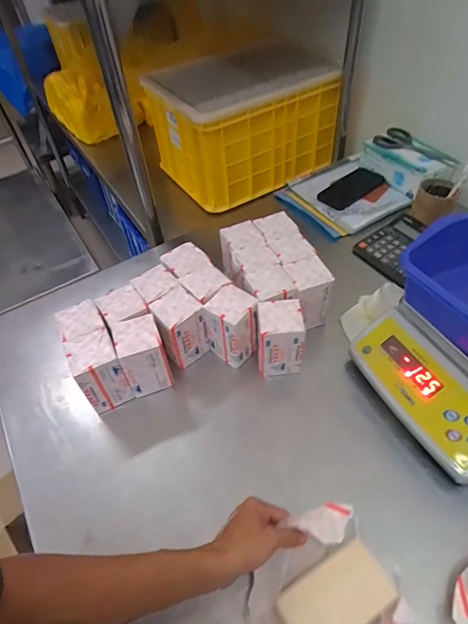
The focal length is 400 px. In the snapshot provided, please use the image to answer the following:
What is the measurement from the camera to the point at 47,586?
364 millimetres

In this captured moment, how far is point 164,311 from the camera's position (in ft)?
2.060

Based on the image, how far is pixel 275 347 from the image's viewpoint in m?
0.608

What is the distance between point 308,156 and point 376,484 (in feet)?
3.095

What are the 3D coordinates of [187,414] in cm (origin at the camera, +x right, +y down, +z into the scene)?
(-7.5, 16.6, 64.0)

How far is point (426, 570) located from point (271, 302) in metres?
0.398

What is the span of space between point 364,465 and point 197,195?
896mm

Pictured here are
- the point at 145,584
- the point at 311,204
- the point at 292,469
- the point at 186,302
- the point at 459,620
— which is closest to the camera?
the point at 145,584

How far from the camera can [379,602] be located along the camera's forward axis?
0.411 meters

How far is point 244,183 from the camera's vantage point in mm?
1105

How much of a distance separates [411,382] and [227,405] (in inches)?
11.08

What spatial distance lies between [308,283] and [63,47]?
187.9cm

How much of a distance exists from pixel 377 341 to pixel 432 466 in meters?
0.194

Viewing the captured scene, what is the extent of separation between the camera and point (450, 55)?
3.337 feet

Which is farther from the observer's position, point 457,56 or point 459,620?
point 457,56

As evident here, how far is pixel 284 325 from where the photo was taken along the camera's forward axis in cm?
59.4

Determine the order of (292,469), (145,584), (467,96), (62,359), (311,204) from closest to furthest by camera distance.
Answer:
(145,584) < (292,469) < (62,359) < (311,204) < (467,96)

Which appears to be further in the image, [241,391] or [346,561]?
[241,391]

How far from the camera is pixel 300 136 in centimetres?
111.5

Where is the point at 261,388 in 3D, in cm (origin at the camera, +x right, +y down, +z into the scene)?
(4.5, 12.5, 64.5)

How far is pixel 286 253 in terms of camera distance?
2.284 ft

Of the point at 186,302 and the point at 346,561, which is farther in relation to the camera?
the point at 186,302

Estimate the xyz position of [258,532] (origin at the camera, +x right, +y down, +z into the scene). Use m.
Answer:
(0.027, 0.243, 0.435)
